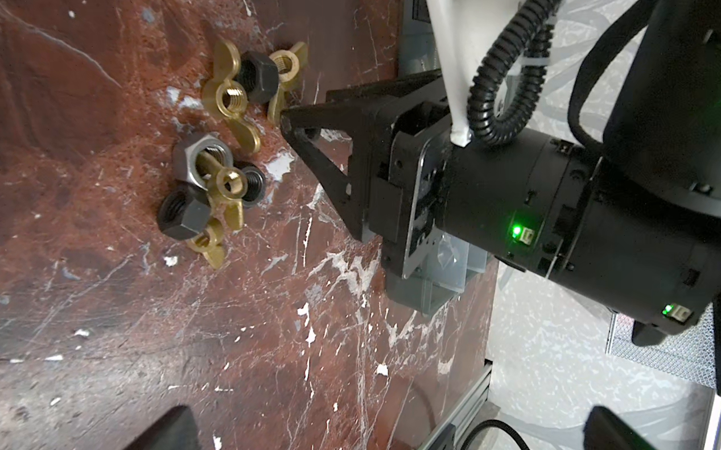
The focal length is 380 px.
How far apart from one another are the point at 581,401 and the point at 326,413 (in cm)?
59.3

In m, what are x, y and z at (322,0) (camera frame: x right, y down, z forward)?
(-0.023, -0.133, 0.239)

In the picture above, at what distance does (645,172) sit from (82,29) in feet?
0.662

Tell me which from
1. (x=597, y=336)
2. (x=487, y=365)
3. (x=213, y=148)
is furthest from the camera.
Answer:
(x=487, y=365)

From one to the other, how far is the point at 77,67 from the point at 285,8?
110 millimetres

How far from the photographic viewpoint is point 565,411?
2.321 ft

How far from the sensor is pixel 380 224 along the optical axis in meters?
0.169

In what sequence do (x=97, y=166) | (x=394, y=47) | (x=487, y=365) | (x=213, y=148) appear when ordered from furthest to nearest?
1. (x=487, y=365)
2. (x=394, y=47)
3. (x=213, y=148)
4. (x=97, y=166)

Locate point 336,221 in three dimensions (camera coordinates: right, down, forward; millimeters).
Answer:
(-17, -3, 289)

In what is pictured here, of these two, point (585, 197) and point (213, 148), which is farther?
point (213, 148)

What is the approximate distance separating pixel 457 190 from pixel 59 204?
0.155 m

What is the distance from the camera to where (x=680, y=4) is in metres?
0.091

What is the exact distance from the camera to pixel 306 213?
10.32 inches

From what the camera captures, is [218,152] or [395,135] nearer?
[395,135]

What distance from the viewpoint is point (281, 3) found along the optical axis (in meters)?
0.214

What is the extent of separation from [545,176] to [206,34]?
0.542ft

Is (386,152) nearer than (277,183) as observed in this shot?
Yes

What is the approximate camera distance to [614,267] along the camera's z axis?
0.135 meters

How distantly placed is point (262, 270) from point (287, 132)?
8.0cm

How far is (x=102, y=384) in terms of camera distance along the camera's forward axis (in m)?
0.179

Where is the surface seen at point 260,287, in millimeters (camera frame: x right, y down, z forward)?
(-60, 35, 242)

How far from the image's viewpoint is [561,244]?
145 millimetres

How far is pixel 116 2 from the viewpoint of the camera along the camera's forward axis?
155 millimetres
